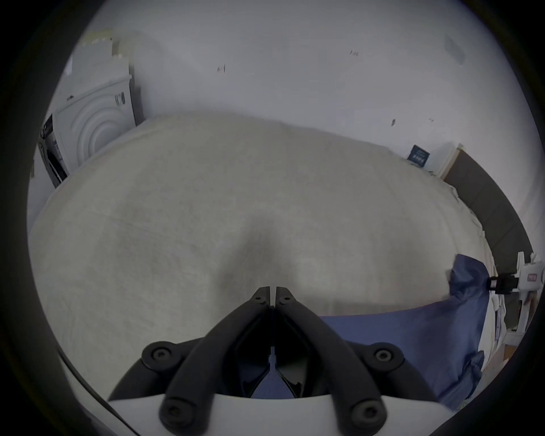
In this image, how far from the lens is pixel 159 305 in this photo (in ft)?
0.49

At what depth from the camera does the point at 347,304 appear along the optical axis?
0.18 metres

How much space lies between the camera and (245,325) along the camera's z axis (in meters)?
0.07

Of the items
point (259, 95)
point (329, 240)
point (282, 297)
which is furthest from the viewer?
point (259, 95)

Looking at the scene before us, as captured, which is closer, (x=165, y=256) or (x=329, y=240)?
(x=165, y=256)

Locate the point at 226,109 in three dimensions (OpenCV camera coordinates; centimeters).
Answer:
(-26.0, -60.7, 73.5)

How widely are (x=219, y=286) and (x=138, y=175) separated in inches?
13.54

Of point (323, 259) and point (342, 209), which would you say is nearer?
point (323, 259)

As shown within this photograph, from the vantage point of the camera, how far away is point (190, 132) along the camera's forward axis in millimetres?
478

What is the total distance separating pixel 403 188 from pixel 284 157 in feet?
1.39

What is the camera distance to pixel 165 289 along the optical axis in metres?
0.16

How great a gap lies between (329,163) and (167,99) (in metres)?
1.04

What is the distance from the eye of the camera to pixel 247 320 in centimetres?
6.9

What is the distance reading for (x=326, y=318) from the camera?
0.17 metres

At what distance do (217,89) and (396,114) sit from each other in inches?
39.27

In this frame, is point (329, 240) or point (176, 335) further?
point (329, 240)

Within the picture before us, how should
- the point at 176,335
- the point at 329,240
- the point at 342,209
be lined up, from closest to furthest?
the point at 176,335 < the point at 329,240 < the point at 342,209

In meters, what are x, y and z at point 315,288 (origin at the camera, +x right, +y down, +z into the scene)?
(0.056, 0.092, 0.195)

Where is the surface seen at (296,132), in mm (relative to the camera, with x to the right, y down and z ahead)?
(95, -358, 601)

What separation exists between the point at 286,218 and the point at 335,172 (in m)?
0.24

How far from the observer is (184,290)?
16.8cm

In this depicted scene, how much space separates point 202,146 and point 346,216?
16.48 inches

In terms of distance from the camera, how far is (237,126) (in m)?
0.56
